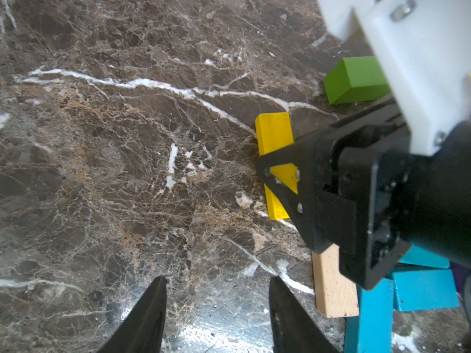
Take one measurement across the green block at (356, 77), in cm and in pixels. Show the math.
Physical size ≈ 4.1 cm
Edges: (354, 57), (359, 101)
Apparent size = √((359 - 354)² + (101 - 57)²) = 44 px
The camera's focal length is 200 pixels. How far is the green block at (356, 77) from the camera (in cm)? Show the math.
Depth = focal length × physical size / apparent size = 200 × 4.1 / 44 = 18.6 cm
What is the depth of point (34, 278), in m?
0.152
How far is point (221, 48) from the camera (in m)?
0.206
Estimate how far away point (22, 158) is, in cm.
16.6
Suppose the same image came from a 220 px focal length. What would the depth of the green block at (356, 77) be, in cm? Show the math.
Depth = focal length × physical size / apparent size = 220 × 4.1 / 44 = 20.5 cm
